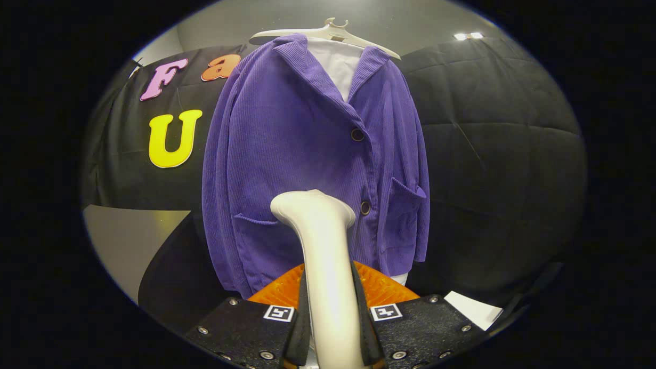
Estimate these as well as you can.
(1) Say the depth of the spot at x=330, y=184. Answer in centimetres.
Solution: Roughly 25.6 cm
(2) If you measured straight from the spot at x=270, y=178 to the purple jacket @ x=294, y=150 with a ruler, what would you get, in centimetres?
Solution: Roughly 5.6 cm
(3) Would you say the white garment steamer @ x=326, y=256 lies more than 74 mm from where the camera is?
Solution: Yep
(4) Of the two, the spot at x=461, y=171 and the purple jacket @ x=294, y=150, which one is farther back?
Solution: The spot at x=461, y=171
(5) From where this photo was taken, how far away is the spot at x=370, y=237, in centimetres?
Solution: Roughly 26.2 cm
